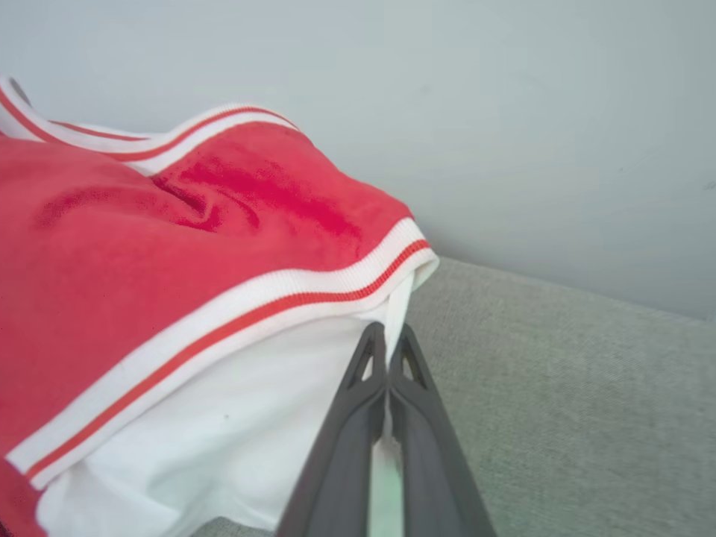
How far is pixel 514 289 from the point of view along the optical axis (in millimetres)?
194

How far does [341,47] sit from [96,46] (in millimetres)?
291

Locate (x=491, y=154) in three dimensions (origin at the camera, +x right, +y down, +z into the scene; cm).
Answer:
(11.6, -10.0, 31.9)

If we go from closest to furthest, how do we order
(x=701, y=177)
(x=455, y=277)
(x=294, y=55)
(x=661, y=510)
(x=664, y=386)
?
(x=661, y=510) < (x=664, y=386) < (x=455, y=277) < (x=701, y=177) < (x=294, y=55)

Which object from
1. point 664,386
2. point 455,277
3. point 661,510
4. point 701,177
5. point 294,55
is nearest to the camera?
point 661,510

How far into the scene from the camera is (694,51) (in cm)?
20.9

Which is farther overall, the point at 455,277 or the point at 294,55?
the point at 294,55

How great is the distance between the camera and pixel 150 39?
0.38 m

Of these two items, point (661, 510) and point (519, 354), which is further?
point (519, 354)

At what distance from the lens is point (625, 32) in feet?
0.72

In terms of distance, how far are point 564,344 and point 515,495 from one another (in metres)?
0.07

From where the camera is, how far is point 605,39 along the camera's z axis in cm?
22.6

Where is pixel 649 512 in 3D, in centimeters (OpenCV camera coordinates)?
(10.9, 9.1, 12.0)

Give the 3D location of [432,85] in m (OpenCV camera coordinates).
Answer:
(0.060, -0.146, 0.299)

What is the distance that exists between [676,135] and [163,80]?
18.77 inches

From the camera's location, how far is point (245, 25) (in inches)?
12.84

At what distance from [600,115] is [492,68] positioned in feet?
0.28

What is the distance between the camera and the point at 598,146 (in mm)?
279

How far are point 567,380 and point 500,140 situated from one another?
221 millimetres

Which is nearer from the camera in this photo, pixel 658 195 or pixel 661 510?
pixel 661 510

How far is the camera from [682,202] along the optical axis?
11.02 inches

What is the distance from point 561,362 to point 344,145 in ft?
0.97

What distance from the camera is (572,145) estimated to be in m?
0.29
